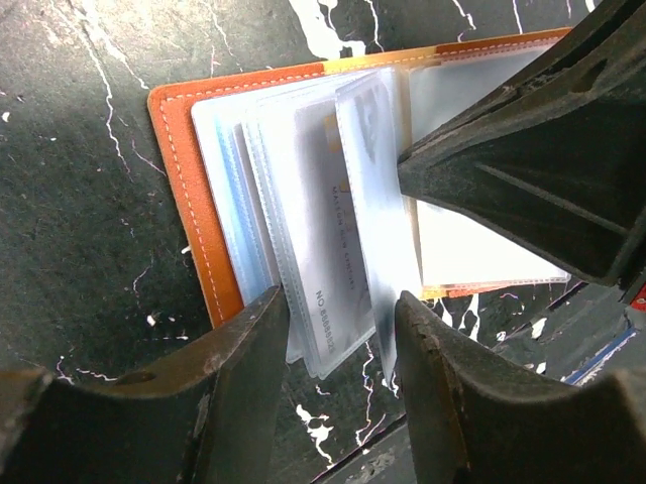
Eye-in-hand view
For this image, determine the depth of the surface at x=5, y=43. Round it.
12 centimeters

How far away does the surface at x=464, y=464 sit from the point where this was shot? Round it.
6 centimeters

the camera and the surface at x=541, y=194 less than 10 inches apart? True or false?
true

